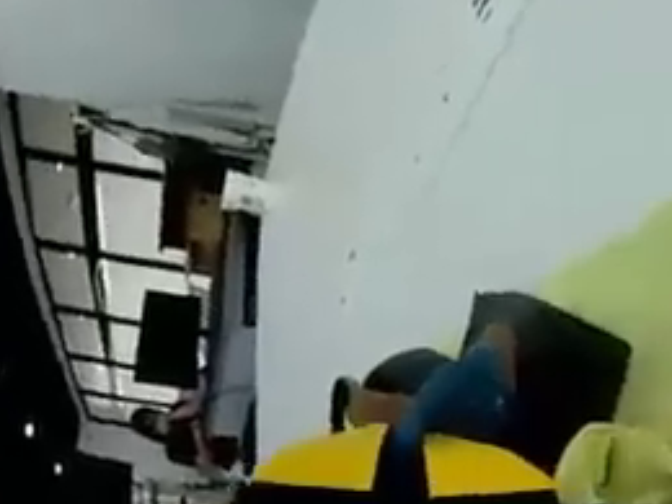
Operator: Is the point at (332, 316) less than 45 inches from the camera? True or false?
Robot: True
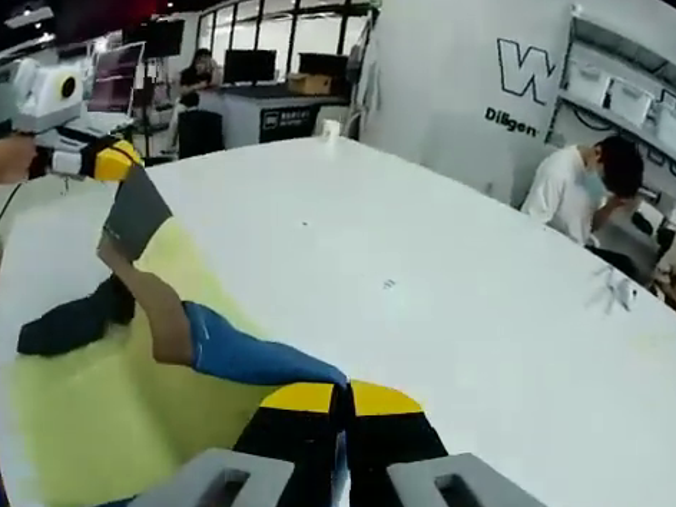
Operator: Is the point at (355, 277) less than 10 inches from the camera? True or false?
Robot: False
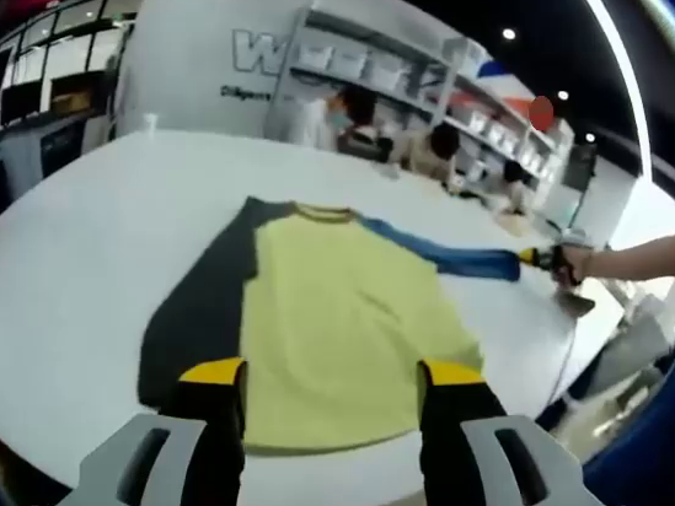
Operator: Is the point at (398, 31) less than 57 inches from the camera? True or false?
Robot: False
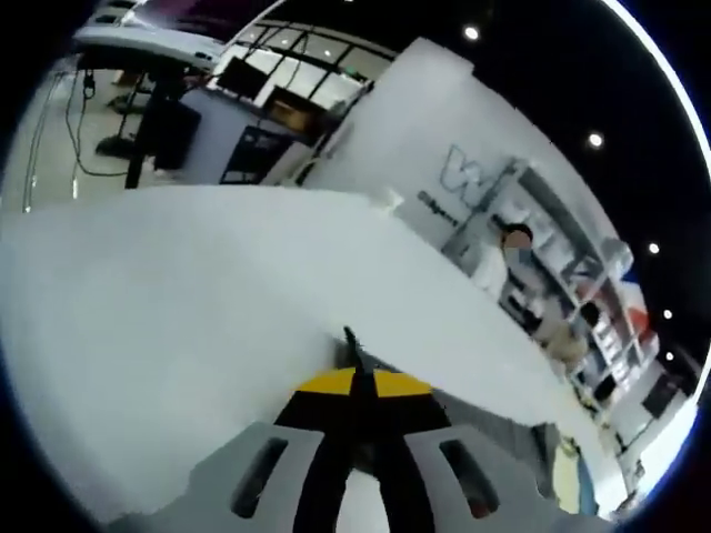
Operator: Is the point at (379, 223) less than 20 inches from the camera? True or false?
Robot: False
